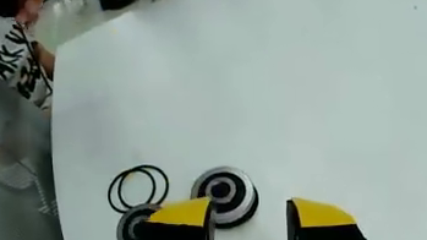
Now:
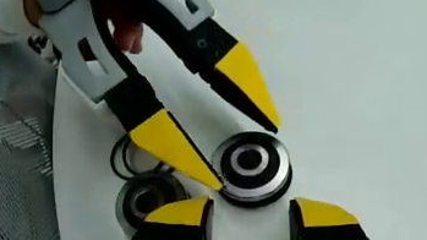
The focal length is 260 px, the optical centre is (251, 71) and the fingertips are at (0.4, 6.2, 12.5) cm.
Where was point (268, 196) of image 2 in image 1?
[238, 218]
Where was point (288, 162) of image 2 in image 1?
[253, 190]
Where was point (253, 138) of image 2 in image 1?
[223, 173]
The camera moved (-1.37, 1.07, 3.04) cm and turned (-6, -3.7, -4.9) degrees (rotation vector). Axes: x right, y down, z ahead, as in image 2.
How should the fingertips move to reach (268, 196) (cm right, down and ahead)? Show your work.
Match in image 1: (238, 218)
Lens distortion: too large to triangulate
Estimated depth ≈ 12.2 cm
Right of the camera ≈ 0.8 cm
Down from the camera ≈ 6.4 cm
From the fingertips = (right, down, depth) - fingertips = (0.8, 6.4, 12.2) - (0.4, 6.2, 12.5) = (0.4, 0.2, -0.3) cm
Between the fingers? yes
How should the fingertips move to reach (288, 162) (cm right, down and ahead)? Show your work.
Match in image 1: (253, 190)
Lens distortion: too large to triangulate
Estimated depth ≈ 13.2 cm
Right of the camera ≈ 1.9 cm
Down from the camera ≈ 4.8 cm
From the fingertips = (right, down, depth) - fingertips = (1.9, 4.8, 13.2) - (0.4, 6.2, 12.5) = (1.5, -1.4, 0.7) cm
Between the fingers? maybe
